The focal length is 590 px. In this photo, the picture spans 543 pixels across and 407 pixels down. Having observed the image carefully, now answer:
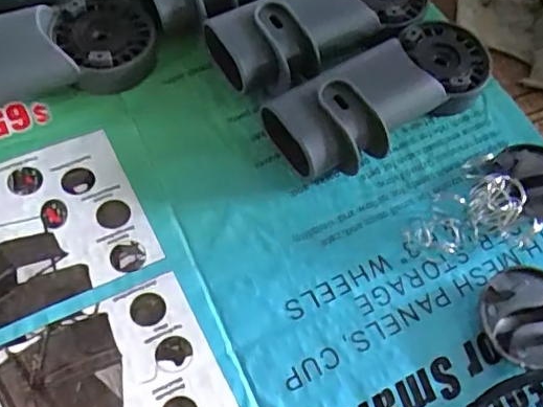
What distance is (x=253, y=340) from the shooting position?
32.4cm

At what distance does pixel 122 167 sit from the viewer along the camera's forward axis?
0.370m

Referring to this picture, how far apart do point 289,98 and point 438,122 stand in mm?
110

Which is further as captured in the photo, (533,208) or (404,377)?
(533,208)

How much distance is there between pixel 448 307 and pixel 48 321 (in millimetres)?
220

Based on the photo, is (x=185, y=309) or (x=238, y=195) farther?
(x=238, y=195)

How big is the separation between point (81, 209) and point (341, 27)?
0.203 m

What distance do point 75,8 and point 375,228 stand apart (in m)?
0.241

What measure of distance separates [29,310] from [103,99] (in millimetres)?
146

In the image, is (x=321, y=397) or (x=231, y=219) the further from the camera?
(x=231, y=219)

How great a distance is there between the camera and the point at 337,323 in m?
0.327

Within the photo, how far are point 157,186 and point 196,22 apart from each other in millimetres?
119

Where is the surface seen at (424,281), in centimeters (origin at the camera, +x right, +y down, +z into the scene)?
(8.9, 4.6, 33.9)

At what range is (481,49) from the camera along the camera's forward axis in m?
0.401

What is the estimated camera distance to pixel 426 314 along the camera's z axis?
331mm

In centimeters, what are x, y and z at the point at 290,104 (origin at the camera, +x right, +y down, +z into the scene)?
(1.1, -6.0, 35.5)

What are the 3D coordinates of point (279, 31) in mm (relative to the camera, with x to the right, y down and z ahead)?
(6, -109, 379)

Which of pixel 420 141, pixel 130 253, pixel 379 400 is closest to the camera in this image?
pixel 379 400

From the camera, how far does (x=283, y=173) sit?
0.372 m

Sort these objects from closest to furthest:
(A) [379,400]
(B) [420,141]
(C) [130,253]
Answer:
(A) [379,400], (C) [130,253], (B) [420,141]

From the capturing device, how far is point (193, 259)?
1.133 ft

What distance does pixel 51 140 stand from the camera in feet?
1.243

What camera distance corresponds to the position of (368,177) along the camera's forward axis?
37.1 cm
